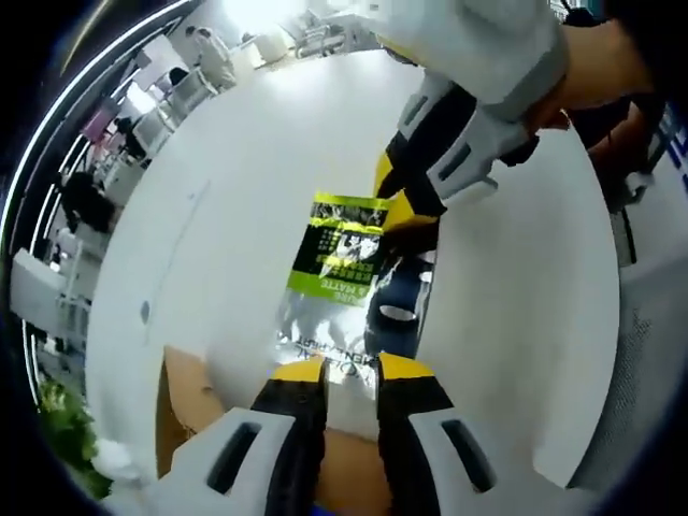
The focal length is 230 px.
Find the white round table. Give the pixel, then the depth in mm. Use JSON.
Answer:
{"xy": [247, 162], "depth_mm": 291}

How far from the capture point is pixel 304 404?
0.064 m

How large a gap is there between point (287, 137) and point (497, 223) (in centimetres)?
29.0

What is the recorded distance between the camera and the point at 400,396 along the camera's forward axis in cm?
7.5

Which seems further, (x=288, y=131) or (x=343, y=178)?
(x=288, y=131)

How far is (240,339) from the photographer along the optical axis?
0.187m

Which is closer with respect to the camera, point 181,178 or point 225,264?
point 225,264

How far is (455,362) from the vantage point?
0.454ft

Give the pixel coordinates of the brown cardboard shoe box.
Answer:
[177,403]

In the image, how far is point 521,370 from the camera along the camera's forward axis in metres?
0.119

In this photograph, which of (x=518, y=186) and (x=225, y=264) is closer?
(x=518, y=186)

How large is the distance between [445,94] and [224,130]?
18.57 inches

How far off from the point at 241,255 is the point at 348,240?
0.120 m

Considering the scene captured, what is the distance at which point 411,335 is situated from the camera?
154 mm

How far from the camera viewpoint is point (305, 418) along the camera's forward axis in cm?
5.7

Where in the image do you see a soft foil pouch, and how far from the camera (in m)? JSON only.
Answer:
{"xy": [338, 264], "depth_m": 0.190}

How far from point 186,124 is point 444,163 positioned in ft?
3.045

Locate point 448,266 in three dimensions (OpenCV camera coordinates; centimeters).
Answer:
(7.5, 0.8, 16.7)

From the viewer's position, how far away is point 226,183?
0.287m

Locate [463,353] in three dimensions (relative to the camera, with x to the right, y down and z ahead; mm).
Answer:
(80, 70, 139)
